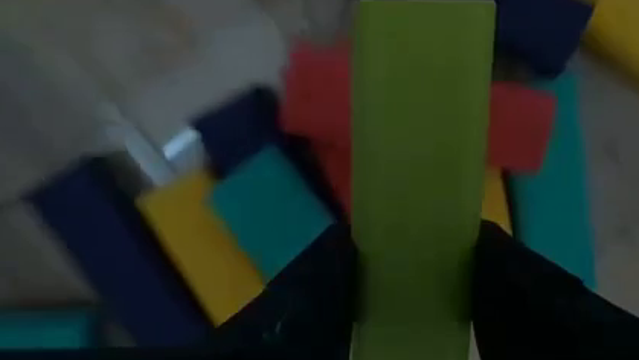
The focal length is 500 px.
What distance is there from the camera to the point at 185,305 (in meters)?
0.170

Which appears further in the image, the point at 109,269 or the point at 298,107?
the point at 109,269

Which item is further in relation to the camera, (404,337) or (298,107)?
(298,107)

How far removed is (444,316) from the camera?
9.3 cm

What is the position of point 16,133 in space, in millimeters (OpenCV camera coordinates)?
(-104, -16, 179)

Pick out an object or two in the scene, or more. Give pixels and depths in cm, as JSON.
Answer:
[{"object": "long yellow-green plastic brick", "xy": [421, 173], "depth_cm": 8.6}]

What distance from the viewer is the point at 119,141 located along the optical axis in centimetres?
17.7

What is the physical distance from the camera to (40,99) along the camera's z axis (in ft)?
0.579

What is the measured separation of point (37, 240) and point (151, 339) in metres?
0.057

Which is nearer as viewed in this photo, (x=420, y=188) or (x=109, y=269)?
(x=420, y=188)

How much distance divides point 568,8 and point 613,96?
5.1 centimetres

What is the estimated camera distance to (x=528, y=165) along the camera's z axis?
139mm

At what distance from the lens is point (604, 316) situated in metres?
0.064

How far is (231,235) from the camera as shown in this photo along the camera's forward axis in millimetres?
162

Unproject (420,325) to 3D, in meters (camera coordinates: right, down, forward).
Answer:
(0.019, 0.028, 0.094)

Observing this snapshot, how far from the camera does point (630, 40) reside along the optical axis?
143 millimetres

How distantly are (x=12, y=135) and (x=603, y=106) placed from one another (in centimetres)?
20.6
